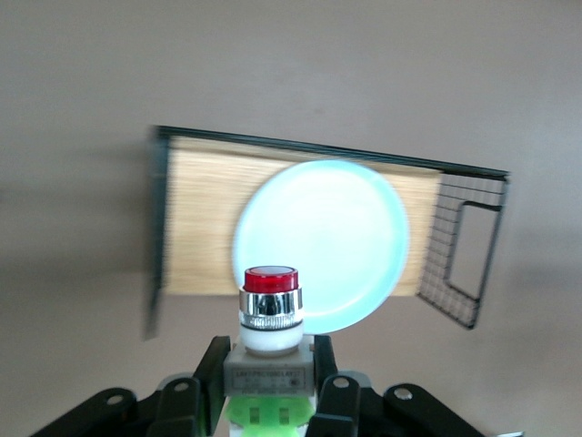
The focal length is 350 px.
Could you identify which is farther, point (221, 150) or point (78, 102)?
point (78, 102)

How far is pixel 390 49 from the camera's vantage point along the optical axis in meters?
0.520

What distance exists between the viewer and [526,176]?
639 millimetres

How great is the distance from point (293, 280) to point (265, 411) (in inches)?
2.03

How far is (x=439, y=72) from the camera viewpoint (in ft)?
1.802

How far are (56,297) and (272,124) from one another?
378 millimetres

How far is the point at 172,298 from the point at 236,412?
411 mm

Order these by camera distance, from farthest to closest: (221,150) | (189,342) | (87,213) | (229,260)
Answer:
(189,342)
(87,213)
(229,260)
(221,150)

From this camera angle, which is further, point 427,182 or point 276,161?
point 427,182

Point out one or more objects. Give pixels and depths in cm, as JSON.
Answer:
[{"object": "red button", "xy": [269, 314], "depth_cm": 14.0}]

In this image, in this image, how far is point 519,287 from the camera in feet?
2.282

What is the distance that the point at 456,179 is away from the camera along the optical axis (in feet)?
1.926

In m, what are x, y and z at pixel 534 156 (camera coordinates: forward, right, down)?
(0.634, 0.436, -0.120)

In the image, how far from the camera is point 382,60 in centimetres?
52.1

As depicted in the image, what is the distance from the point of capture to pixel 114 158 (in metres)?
0.454

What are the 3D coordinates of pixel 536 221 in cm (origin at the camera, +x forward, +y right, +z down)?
(67.0, 46.4, -0.1)

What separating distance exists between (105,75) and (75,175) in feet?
0.431

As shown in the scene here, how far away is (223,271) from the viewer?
0.355 metres
